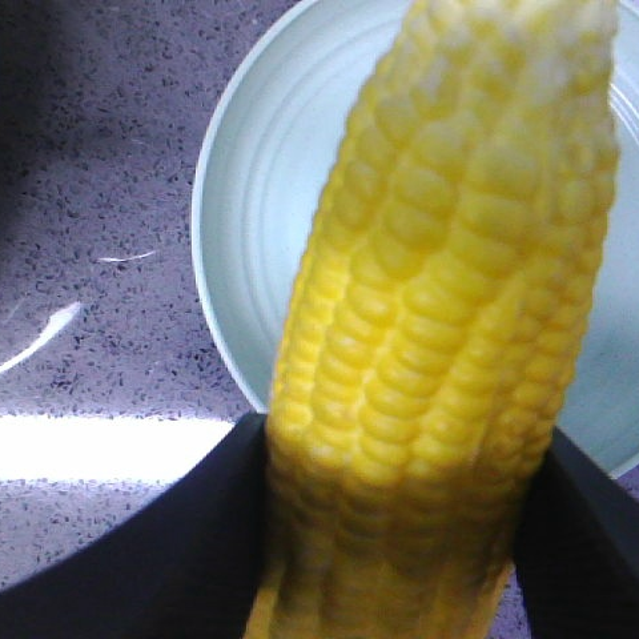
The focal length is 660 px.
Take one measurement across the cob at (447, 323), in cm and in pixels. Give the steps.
True span ≈ 4.2 cm
Edges: (295, 288), (576, 353)
Apparent span = √((576 - 295)² + (353 - 288)²) = 288 px
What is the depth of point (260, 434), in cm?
10.6
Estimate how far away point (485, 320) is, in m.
0.084
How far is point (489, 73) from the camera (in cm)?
7.7
